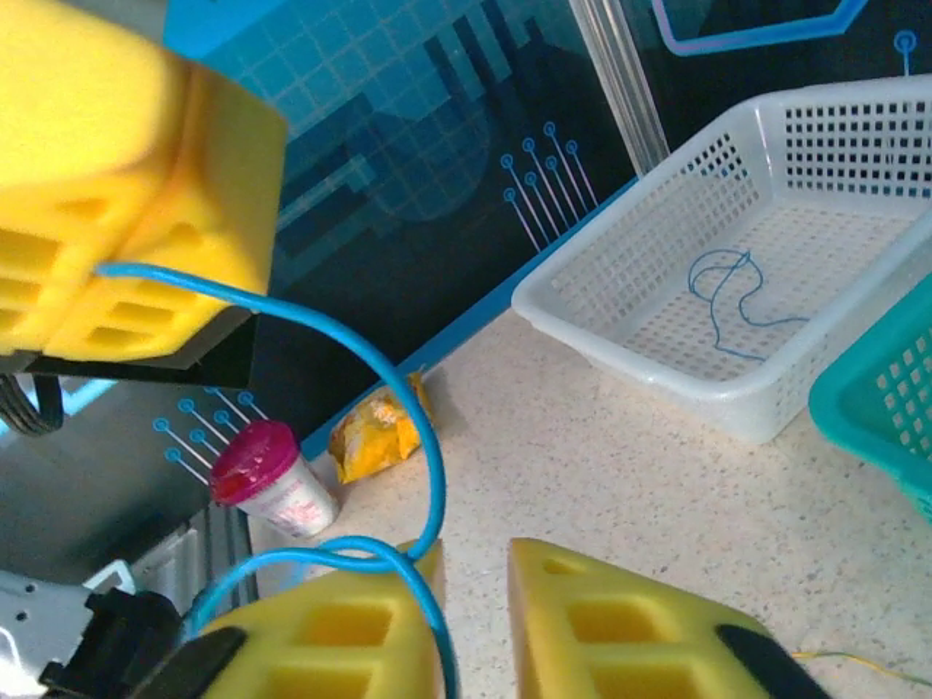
length the pink cup @ (x=259, y=476) please
A rough figure will do.
Around 12 cm

Pick the farther one: the teal basket @ (x=871, y=399) or the pink cup @ (x=259, y=476).
The pink cup

How far is the white basket @ (x=810, y=178) from me, looking through this camera? A rough figure will do.
Around 56 cm

How far away from the viewer does the crinkled yellow packet @ (x=376, y=436) sit? A rough figure will do.
Around 58 cm

